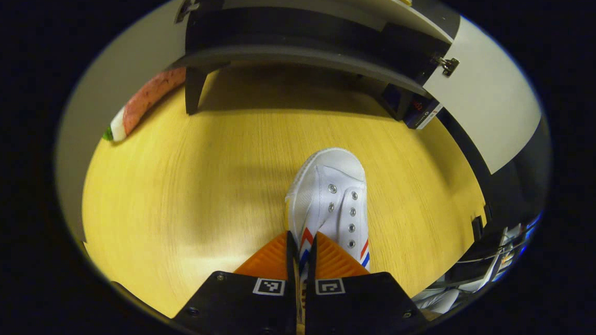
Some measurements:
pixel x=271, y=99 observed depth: 11.0 inches
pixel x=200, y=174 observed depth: 7.0 inches
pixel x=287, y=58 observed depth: 6.5 inches
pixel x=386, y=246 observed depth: 6.7 inches
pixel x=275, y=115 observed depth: 10.1 inches
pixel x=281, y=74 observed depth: 13.7 inches
